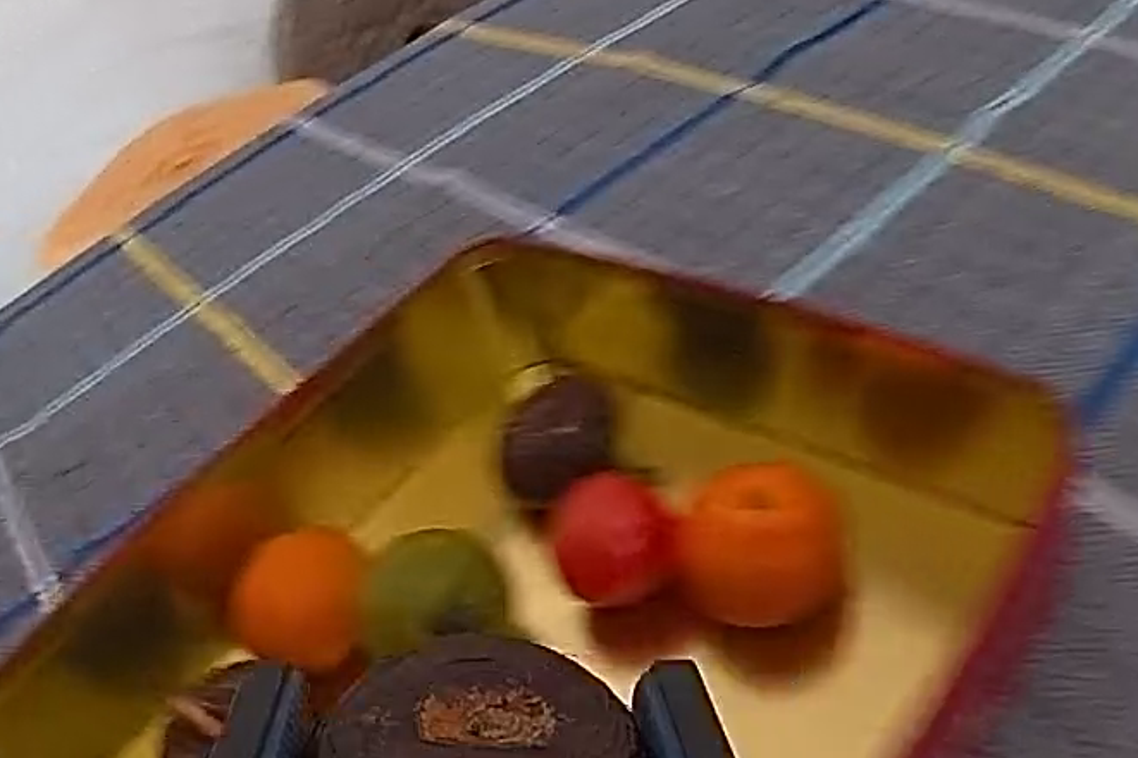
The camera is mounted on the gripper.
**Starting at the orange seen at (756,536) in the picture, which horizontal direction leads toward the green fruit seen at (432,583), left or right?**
left

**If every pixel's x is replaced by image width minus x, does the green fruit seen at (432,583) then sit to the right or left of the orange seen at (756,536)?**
right

